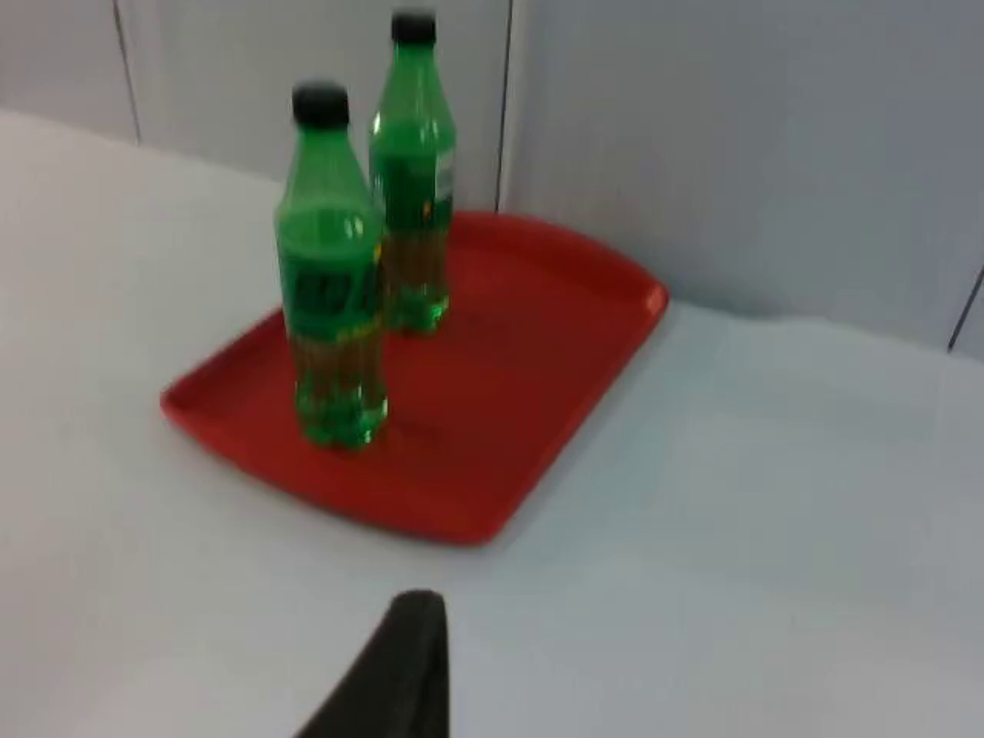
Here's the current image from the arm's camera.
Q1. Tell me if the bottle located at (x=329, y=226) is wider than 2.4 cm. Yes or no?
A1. Yes.

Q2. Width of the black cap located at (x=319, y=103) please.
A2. Approx. 2.9 cm.

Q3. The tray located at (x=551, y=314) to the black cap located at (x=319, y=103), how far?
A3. Approx. 32.0 cm.

